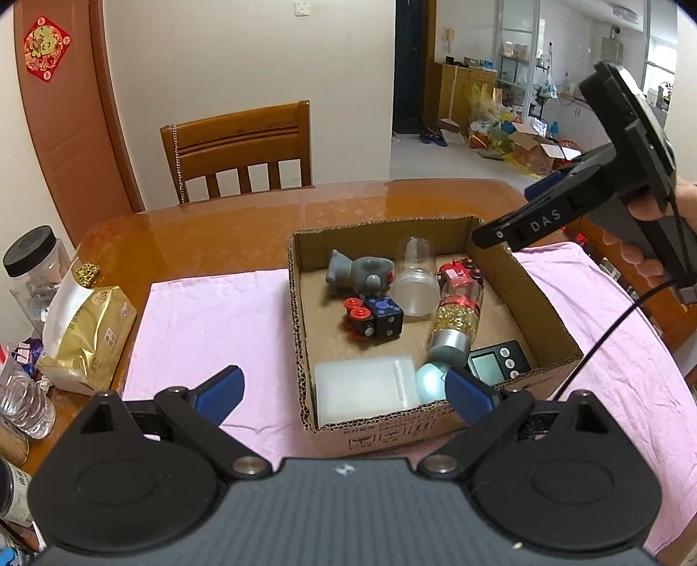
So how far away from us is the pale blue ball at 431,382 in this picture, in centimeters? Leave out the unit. 27
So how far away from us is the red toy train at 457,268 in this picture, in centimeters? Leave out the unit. 37
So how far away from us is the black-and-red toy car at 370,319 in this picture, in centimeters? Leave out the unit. 31
